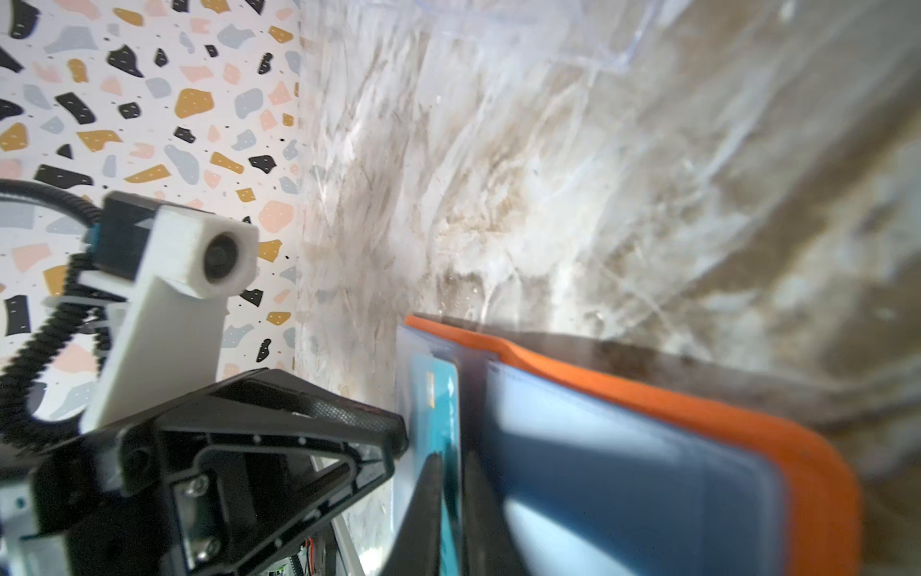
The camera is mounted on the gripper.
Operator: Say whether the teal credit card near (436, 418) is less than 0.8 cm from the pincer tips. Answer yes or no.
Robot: no
